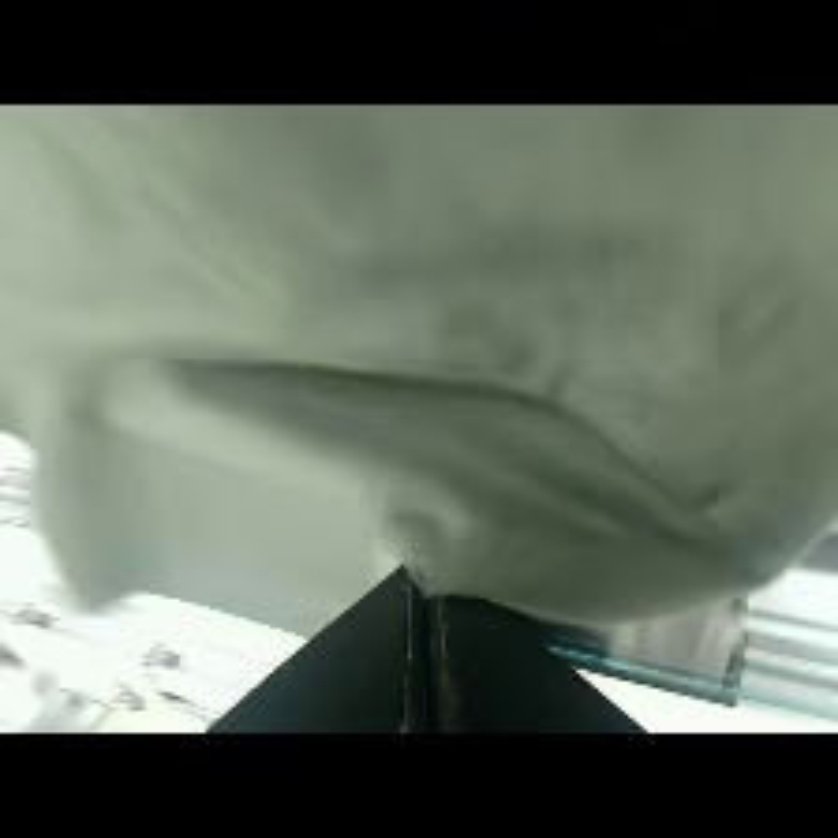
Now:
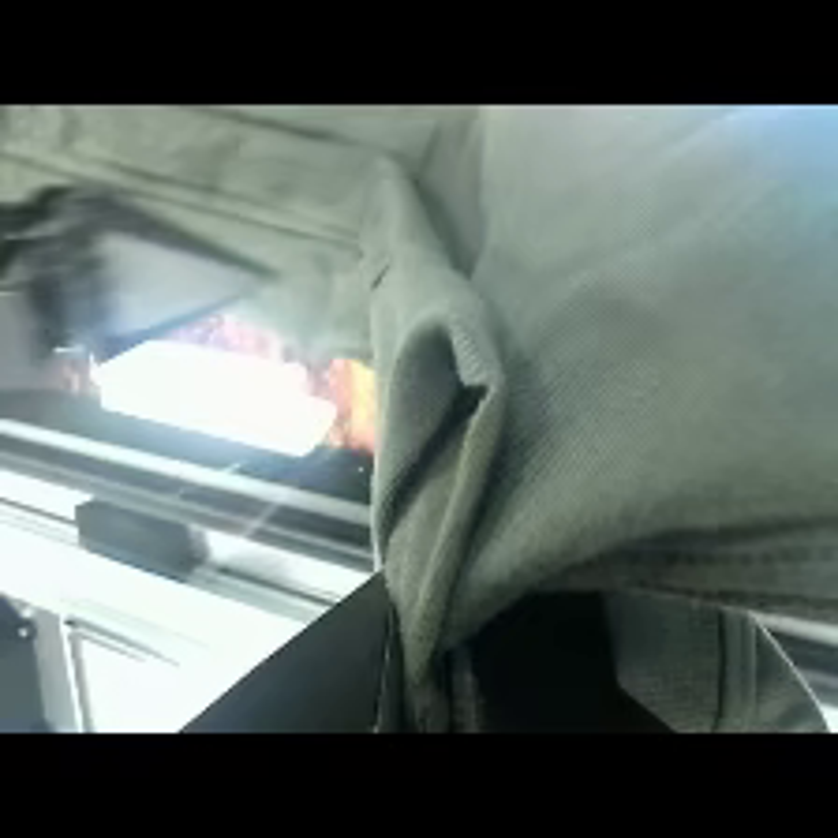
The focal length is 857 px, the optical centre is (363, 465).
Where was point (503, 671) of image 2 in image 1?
on the gripper
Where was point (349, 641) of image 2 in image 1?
on the gripper
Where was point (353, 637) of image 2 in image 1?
on the gripper
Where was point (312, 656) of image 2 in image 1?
on the gripper
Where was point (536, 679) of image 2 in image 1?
on the gripper
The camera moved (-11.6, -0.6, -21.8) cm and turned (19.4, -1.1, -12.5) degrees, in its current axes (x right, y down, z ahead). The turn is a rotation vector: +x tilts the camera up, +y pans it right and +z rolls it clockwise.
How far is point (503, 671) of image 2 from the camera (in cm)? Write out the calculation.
Match in image 1: it moves with the camera, so can't triangulate
Estimated depth: about 11.9 cm
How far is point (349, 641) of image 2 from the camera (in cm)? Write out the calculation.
Match in image 1: it moves with the camera, so can't triangulate
Estimated depth: about 12.7 cm
